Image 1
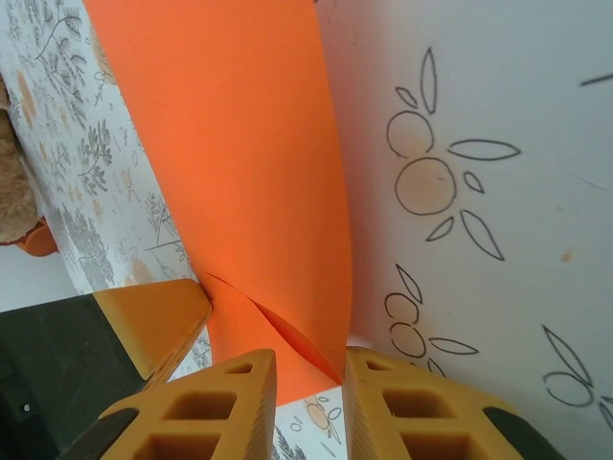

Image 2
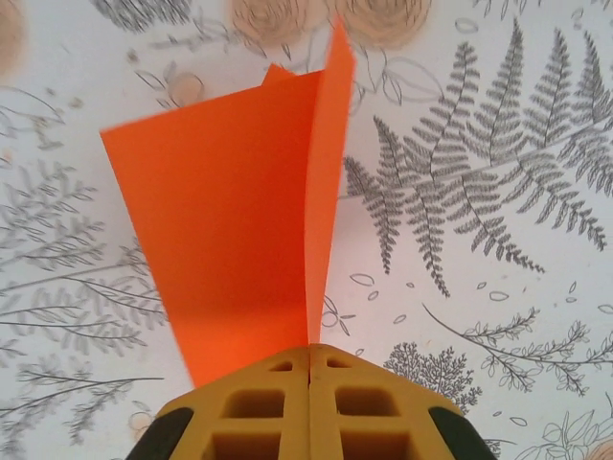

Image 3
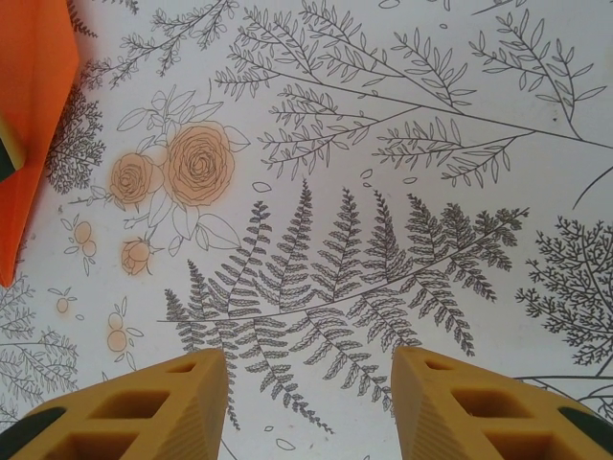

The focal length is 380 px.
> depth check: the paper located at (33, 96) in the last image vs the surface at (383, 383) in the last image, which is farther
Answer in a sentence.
Of the paper located at (33, 96) in the last image and the surface at (383, 383) in the last image, the one with the larger depth is the paper located at (33, 96) in the last image.
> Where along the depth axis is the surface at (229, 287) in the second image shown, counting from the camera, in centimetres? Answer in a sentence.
The image puts the surface at (229, 287) in the second image shown at a depth of 12.1 centimetres.
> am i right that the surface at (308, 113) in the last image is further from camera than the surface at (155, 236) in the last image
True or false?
False
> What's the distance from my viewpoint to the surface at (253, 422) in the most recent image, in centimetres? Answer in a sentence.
By my estimate, the surface at (253, 422) in the most recent image is 16.3 centimetres from the camera.
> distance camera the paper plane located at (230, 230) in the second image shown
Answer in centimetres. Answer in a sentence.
The paper plane located at (230, 230) in the second image shown sits 11.6 centimetres from the camera.
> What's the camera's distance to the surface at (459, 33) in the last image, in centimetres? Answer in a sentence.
The estimated depth of the surface at (459, 33) in the last image from the camera is 13.9 centimetres.
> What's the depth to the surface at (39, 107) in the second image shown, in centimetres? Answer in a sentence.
The depth of the surface at (39, 107) in the second image shown is 13.3 centimetres.
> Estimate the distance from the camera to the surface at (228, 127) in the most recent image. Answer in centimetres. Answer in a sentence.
From the lens, the surface at (228, 127) in the most recent image is about 17.3 centimetres away.
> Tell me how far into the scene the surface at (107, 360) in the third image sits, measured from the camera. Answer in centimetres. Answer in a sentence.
In camera coordinates, the surface at (107, 360) in the third image has a depth of 19.3 centimetres.
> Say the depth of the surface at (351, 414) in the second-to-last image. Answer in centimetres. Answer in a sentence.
From the lens, the surface at (351, 414) in the second-to-last image is about 7.4 centimetres away.
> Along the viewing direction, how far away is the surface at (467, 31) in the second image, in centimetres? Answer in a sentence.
Along the camera's viewing axis, the surface at (467, 31) in the second image is 14.5 centimetres out.
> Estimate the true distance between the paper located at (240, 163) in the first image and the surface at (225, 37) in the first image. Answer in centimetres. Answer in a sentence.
The distance separating the paper located at (240, 163) in the first image and the surface at (225, 37) in the first image is roughly 3.1 centimetres.
